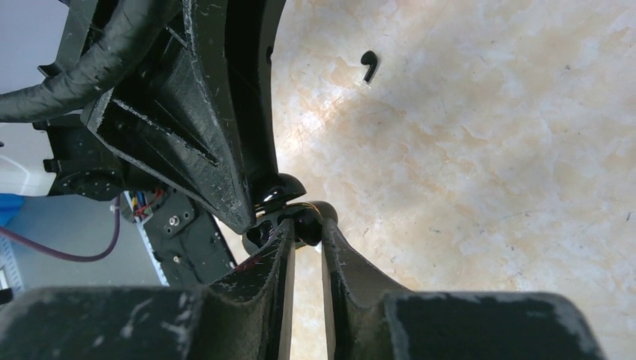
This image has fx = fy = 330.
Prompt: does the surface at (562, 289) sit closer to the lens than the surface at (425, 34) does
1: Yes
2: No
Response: 1

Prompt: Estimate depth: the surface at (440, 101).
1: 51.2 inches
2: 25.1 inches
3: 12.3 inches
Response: 3

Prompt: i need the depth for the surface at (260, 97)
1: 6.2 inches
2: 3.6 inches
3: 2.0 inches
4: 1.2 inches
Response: 1

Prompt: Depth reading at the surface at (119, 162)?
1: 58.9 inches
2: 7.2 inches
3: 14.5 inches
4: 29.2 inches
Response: 3

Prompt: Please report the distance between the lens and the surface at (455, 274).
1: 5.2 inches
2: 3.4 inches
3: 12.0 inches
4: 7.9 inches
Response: 3

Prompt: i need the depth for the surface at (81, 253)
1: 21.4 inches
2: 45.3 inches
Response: 1

